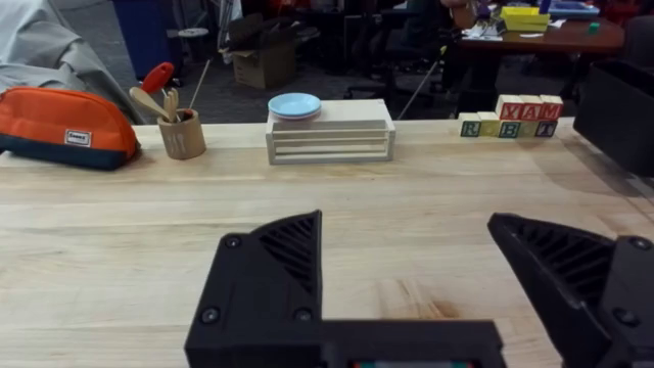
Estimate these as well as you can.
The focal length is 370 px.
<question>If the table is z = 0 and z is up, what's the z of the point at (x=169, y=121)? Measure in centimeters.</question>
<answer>5.7 centimeters</answer>
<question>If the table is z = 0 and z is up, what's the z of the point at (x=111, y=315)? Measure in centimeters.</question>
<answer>0.0 centimeters</answer>
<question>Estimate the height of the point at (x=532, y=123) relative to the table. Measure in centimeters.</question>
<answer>2.4 centimeters</answer>
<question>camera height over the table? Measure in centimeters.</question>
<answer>29.4 centimeters</answer>
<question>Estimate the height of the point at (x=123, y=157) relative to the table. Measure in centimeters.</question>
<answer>1.6 centimeters</answer>
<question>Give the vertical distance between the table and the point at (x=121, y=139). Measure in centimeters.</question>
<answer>4.2 centimeters</answer>
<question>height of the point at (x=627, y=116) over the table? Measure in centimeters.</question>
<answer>9.6 centimeters</answer>
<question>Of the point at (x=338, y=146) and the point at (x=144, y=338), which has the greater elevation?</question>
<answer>the point at (x=338, y=146)</answer>
